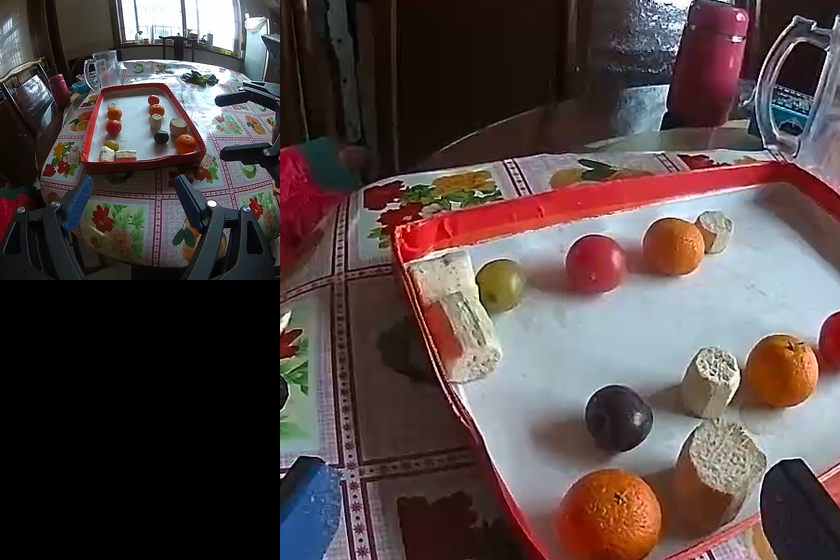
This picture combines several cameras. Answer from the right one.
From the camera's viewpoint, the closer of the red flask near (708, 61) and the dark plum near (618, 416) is the dark plum.
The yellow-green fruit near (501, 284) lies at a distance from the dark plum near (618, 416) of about 0.09 m.
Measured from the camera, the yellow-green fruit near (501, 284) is 0.27 m away.
